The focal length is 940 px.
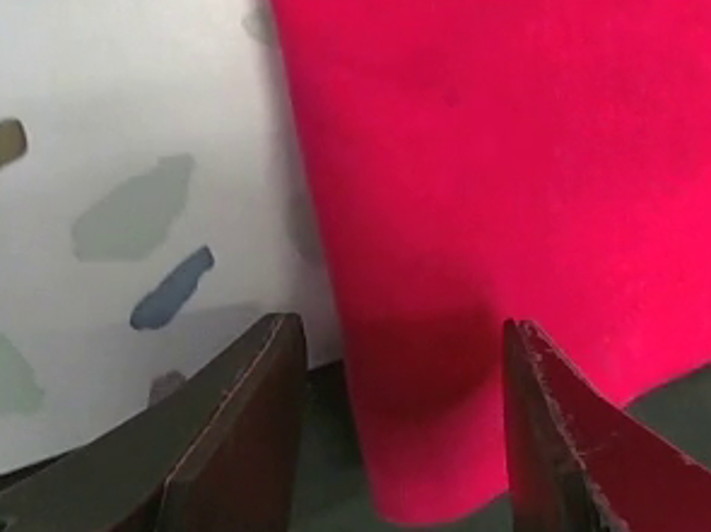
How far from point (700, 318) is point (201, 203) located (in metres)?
0.100

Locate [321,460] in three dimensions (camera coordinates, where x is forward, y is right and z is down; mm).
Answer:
(170, -6, 34)

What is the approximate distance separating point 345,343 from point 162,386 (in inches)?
1.16

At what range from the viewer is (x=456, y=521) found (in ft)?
0.623

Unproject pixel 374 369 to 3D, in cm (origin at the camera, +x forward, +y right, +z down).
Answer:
(15.8, 0.4, 1.7)

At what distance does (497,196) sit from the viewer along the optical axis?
0.152 m

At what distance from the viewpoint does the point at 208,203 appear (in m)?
0.141

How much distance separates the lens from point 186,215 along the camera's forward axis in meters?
0.141

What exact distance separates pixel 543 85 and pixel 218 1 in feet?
0.173

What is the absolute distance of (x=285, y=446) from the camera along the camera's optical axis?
5.26 inches

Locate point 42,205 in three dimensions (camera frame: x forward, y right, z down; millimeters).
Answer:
(132, -42, -8)

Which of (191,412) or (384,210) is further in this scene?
(384,210)

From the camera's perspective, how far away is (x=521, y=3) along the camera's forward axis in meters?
0.138

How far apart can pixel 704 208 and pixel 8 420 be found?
0.403ft

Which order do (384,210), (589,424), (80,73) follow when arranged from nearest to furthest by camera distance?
(589,424) → (80,73) → (384,210)

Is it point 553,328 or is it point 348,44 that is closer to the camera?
point 348,44

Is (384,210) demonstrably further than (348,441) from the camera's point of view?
No

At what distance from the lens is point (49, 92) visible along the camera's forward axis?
4.92 inches

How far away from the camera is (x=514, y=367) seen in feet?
0.403

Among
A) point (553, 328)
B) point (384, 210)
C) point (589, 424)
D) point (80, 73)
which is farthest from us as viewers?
point (553, 328)

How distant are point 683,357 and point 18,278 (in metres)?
0.122

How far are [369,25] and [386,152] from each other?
0.020m

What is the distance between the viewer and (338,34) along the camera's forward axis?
13.1cm
